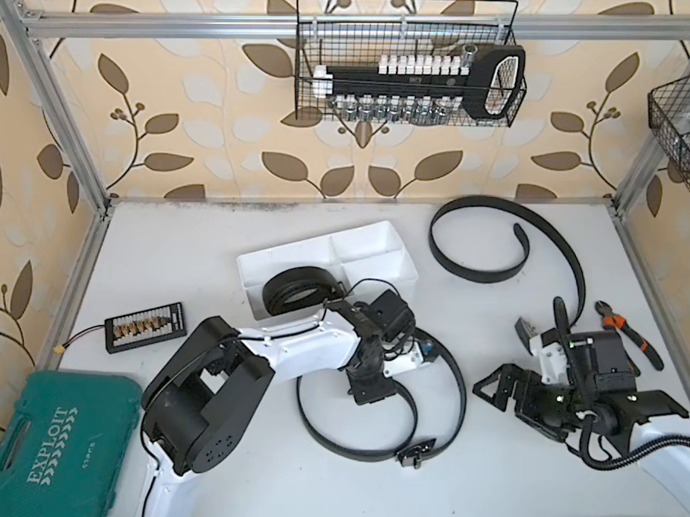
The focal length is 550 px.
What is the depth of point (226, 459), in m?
0.559
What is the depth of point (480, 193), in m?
1.247
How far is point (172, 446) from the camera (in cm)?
55.4
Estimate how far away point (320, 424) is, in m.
0.901
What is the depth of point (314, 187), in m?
1.241
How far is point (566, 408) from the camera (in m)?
0.730
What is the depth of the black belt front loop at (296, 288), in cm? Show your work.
Edge pixels: (261, 300), (332, 275)
Real size ≈ 13.8 cm
Apparent size = √((332 − 261)² + (300 − 275)²) = 75 px
Distance from the camera = focal length × real size / apparent size = 550 × 13.8 / 75 = 101.2 cm
